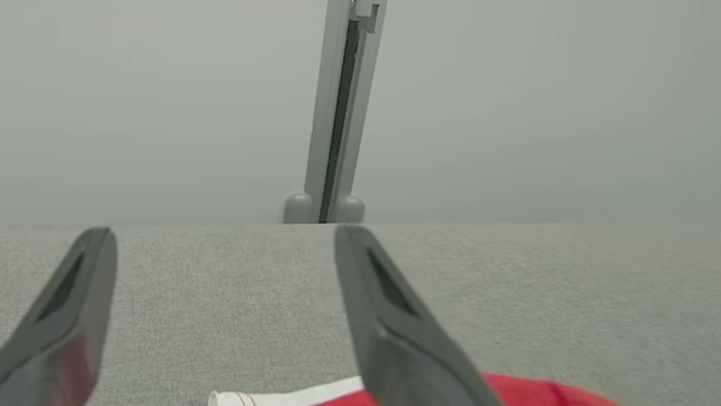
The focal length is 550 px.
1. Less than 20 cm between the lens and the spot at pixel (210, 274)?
no
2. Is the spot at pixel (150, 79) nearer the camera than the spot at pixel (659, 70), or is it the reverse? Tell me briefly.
Should be the spot at pixel (150, 79).
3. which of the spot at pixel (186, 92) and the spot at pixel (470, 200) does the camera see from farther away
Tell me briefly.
Farther: the spot at pixel (470, 200)
